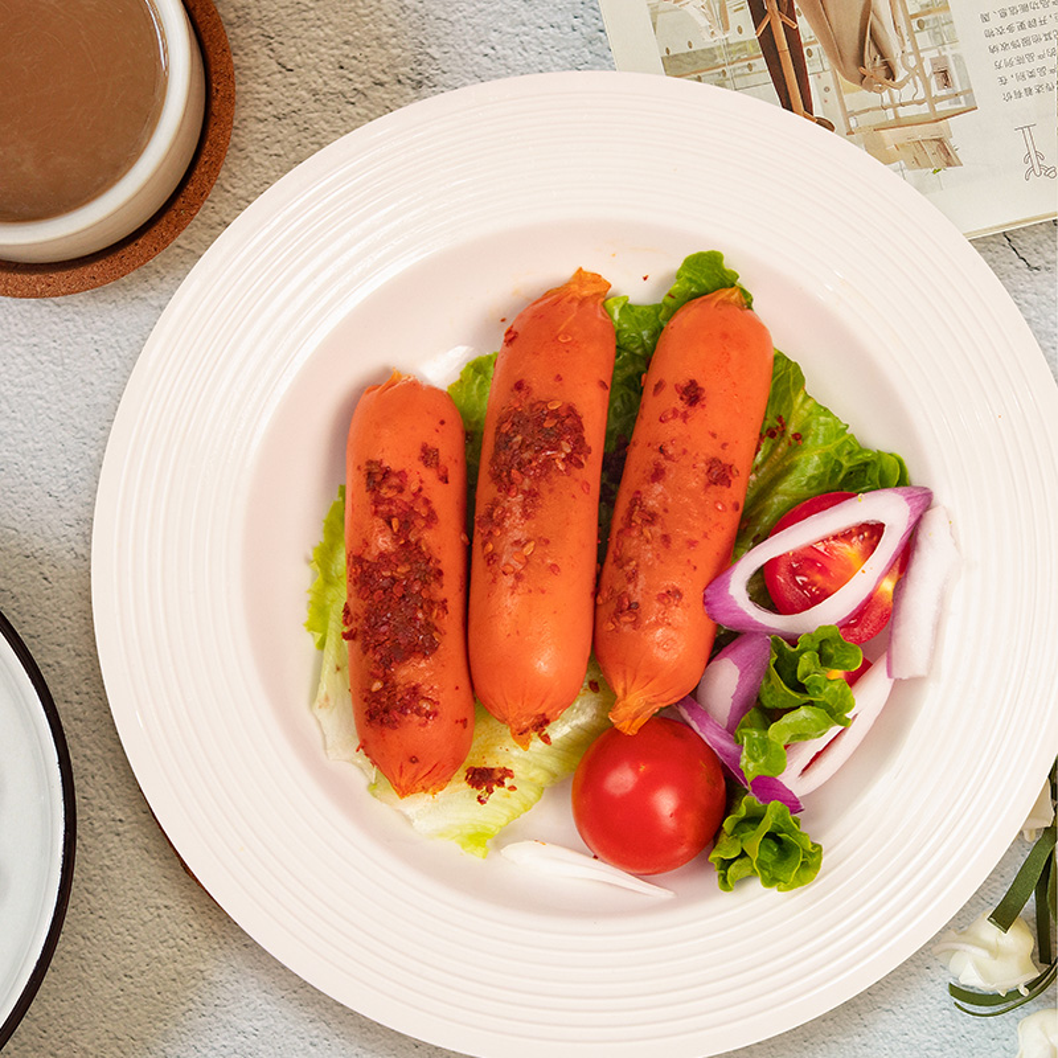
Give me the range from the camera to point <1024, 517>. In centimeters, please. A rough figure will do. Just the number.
29
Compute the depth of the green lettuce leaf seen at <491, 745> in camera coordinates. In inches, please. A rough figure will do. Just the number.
12
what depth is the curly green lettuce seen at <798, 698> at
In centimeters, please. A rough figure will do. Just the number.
29
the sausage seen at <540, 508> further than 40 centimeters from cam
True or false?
False
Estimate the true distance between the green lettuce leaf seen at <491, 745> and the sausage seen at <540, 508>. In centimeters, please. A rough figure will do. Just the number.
6
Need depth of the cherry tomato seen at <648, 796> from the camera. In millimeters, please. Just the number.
295
